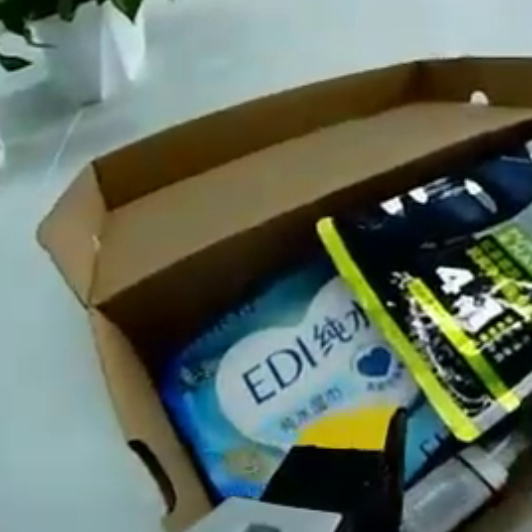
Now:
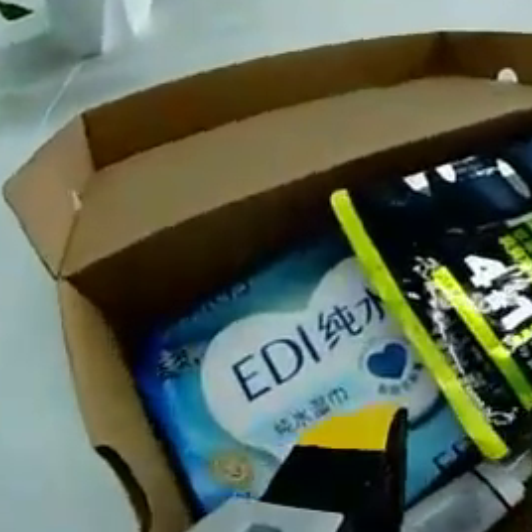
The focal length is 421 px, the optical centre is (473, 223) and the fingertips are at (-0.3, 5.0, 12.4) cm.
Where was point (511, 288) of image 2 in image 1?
[478, 293]
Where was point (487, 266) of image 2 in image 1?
[456, 276]
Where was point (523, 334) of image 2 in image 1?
[489, 332]
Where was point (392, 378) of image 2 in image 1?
[378, 376]
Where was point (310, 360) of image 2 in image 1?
[308, 366]
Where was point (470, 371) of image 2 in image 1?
[443, 366]
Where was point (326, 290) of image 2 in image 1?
[319, 305]
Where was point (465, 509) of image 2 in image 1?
[453, 493]
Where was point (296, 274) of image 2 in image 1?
[294, 293]
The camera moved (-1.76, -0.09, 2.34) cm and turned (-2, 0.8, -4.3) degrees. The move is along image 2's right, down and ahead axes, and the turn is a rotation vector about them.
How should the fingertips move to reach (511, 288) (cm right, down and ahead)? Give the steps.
Same point in image 1: (478, 293)
Lens distortion: small
Corrected for the turn = (478, 293) rotated by (2, -0.8, 4.3) degrees = (467, 278)
Parallax in x = 467 − 511 = -44 px
Pixels from centre = 467 − 473 = -6 px
Depth = (focal length × move right − pixels from centre × move ahead) ÷ parallax = (421 × (-1.76) − (-6) × 2.34) ÷ (-44) = (-740.96 − (-14.04)) ÷ (-44) = -726.92 ÷ (-44) = 16.5 cm
Right of the camera = (x − centre x) × depth ÷ focal length = (511 − 473) × 16.5 ÷ 421 = 1.5 cm
Down from the camera = (y − centre y) × depth ÷ focal length = (288 − 223) × 16.5 ÷ 421 = 2.5 cm
From the fingertips = (right, down, depth) − fingertips = (1.5, 2.5, 16.5) − (-0.3, 5.0, 12.4) = (1.8, -2.5, 4.1) cm
Would closing now pinch that exact spot? no
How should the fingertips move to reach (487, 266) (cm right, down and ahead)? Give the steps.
Same point in image 1: (456, 276)
Lens distortion: small
Corrected for the turn = (456, 276) rotated by (2, -0.8, 4.3) degrees = (447, 260)
Parallax in x = 447 − 487 = -40 px
Pixels from centre = 447 − 473 = -26 px
Depth = (focal length × move right − pixels from centre × move ahead) ÷ parallax = (421 × (-1.76) − (-26) × 2.34) ÷ (-40) = (-740.96 − (-60.84)) ÷ (-40) = -680.12 ÷ (-40) = 17.0 cm
Right of the camera = (x − centre x) × depth ÷ focal length = (487 − 473) × 17.0 ÷ 421 = 0.6 cm
Down from the camera = (y − centre y) × depth ÷ focal length = (266 − 223) × 17.0 ÷ 421 = 1.7 cm
From the fingertips = (right, down, depth) − fingertips = (0.6, 1.7, 17.0) − (-0.3, 5.0, 12.4) = (0.9, -3.3, 4.6) cm
Would closing now pinch that exact spot? no
